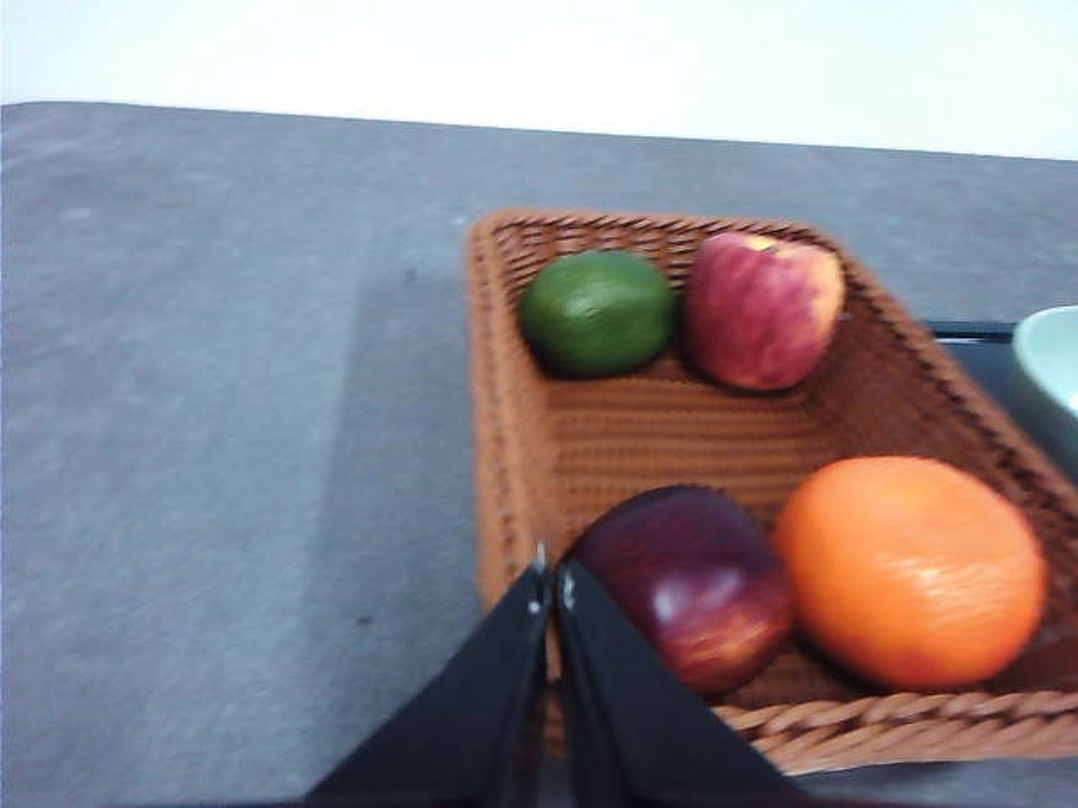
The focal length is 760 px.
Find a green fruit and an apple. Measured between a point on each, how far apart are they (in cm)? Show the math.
Green fruit: at (598, 312), depth ≈ 34.0 cm
Apple: at (762, 312), depth ≈ 33.5 cm
Difference in the image plane ≈ 7.1 cm
Depth difference = 34.0 - 33.5 = 0.5 cm
Total distance = sqrt(difference in the image plane^2 + depth difference^2) = sqrt(7.1^2 + 0.5^2) = 7.1 cm
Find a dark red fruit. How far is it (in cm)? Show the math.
Position in the image: (691, 581)
Opposite edges: (626, 500), (770, 660)
Size in pixels = sqrt((770 - 626)^2 + (660 - 500)^2) = 215 px
Physical size ≈ 5.9 cm
Distance from the camera = focal length * physical size / size in pixels = 760 * 5.9 / 215 = 20.9 cm
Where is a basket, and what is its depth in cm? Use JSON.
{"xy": [674, 446], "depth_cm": 33.8}
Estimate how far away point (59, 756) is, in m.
0.217
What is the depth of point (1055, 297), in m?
0.521
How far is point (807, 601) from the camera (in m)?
0.232
